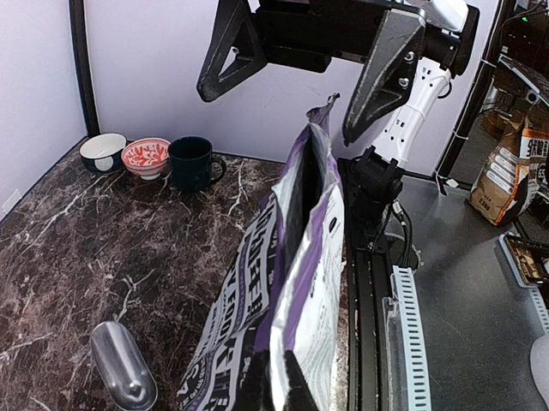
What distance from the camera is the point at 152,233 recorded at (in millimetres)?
494

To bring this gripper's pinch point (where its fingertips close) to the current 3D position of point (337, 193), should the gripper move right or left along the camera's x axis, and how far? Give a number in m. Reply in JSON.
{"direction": "right", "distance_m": 0.027}

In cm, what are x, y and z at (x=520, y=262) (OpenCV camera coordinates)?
(58.0, 12.7, 49.2)

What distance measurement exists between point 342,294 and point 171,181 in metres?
0.408

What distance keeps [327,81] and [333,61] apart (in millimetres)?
52

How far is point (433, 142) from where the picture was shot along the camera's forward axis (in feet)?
2.207

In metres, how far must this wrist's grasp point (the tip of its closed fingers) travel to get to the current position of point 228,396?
0.060

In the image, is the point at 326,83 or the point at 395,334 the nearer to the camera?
the point at 395,334

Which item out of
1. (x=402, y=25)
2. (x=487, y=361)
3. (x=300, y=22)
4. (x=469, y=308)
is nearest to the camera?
(x=402, y=25)

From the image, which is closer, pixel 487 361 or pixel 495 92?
pixel 487 361

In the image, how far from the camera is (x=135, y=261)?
444mm

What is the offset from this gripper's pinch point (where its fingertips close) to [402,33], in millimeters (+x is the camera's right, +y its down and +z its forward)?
(66, -142, 28)

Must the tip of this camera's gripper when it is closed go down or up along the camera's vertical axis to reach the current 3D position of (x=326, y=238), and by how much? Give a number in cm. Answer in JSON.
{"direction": "up", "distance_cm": 4.2}

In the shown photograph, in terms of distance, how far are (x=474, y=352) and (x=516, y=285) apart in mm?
240

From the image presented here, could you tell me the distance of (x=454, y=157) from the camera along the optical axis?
668mm

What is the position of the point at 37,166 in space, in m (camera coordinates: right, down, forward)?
(-0.573, -0.101, 0.575)

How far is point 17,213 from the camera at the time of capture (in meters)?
0.474

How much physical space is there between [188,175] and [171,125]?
0.915ft

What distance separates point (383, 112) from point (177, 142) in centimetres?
48.6

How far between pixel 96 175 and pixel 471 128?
0.909 m

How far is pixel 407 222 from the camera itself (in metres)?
0.579

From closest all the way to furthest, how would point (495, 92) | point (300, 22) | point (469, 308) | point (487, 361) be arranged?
point (300, 22), point (487, 361), point (469, 308), point (495, 92)

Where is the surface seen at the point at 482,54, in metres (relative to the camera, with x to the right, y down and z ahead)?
(0.497, -0.353, 0.489)

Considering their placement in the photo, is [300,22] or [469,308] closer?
[300,22]

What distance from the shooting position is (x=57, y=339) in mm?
319

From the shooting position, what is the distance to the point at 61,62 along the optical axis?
569 mm

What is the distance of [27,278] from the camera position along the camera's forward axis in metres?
0.376
